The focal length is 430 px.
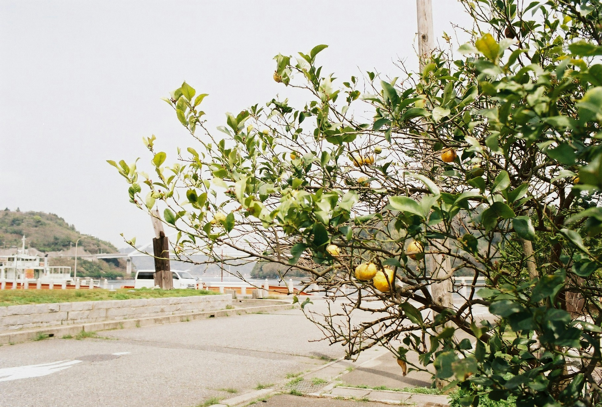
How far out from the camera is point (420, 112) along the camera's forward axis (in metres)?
1.45

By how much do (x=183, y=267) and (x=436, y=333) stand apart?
1368 centimetres

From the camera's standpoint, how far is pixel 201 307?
1378 centimetres

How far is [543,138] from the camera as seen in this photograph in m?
1.25

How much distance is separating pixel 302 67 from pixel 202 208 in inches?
30.7

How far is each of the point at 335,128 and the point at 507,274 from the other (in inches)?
39.8

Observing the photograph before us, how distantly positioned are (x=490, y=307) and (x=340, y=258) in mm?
647

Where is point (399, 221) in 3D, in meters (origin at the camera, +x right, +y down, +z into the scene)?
(0.29, 0.05, 1.30)

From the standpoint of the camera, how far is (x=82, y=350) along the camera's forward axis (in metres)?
7.70

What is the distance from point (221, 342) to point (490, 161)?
26.2 ft

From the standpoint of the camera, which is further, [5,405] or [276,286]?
[276,286]

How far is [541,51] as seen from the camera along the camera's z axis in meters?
2.01

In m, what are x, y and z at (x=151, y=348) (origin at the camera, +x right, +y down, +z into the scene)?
(-2.76, 2.67, 7.98)

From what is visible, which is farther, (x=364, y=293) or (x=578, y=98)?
(x=364, y=293)

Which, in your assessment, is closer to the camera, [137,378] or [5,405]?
[5,405]

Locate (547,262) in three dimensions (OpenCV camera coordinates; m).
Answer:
(1.17, 0.28, 2.05)

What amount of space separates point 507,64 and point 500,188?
1.08ft

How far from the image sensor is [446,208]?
1204mm

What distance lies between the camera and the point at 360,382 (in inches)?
224

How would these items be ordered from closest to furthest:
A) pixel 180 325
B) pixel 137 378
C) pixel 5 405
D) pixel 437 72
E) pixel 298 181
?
1. pixel 298 181
2. pixel 437 72
3. pixel 5 405
4. pixel 137 378
5. pixel 180 325

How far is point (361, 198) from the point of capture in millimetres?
2291

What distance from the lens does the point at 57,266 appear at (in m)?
38.8

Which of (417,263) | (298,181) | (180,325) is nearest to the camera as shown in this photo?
(298,181)
